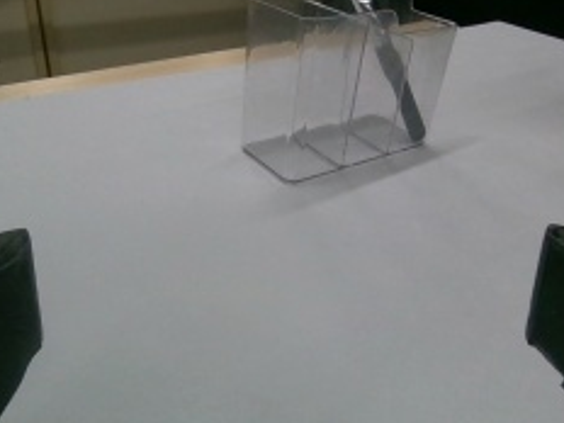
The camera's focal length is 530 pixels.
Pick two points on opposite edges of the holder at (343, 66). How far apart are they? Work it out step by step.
Actual size ≈ 13.1 cm
Edges: (246, 82), (441, 82)
Size in the image = 441 − 246 = 195 px
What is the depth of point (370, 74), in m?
0.311
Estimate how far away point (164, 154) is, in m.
0.353
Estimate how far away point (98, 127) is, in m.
0.383
